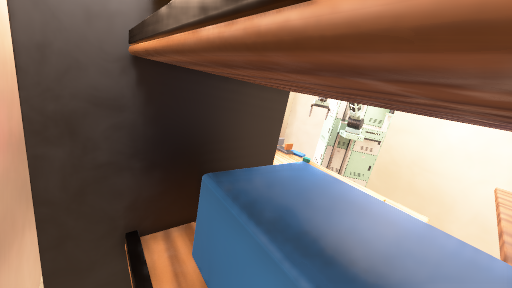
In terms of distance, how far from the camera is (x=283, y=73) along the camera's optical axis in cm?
10.4

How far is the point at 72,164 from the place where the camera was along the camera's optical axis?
0.260 meters

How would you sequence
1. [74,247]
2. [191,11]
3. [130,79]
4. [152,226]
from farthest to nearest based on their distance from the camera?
[152,226] > [74,247] > [130,79] > [191,11]

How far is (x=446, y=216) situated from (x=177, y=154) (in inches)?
111.03

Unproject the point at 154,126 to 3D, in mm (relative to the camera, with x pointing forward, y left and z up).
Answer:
(307, 161, 28)

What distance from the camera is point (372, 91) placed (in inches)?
4.01

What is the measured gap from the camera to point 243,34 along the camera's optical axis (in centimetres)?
6.1

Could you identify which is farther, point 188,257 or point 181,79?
point 188,257

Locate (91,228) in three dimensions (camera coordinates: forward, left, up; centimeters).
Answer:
(30.0, 25.5, -13.1)

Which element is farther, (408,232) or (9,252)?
(9,252)

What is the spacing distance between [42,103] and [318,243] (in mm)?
336

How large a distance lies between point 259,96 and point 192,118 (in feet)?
0.498

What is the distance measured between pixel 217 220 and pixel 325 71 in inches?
8.01

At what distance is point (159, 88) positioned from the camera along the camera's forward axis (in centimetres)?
29.4

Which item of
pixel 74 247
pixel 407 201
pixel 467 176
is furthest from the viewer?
pixel 407 201

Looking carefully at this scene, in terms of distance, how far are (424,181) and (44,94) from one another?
291.3cm

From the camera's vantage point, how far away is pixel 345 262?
15.5 cm

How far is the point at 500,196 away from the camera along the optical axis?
1.393ft

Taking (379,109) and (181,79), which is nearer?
(181,79)

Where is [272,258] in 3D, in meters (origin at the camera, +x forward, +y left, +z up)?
(0.154, -0.013, -0.091)

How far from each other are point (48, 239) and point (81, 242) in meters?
0.039

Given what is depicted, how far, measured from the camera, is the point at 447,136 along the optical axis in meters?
2.013

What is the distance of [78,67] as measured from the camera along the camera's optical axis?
9.19 inches
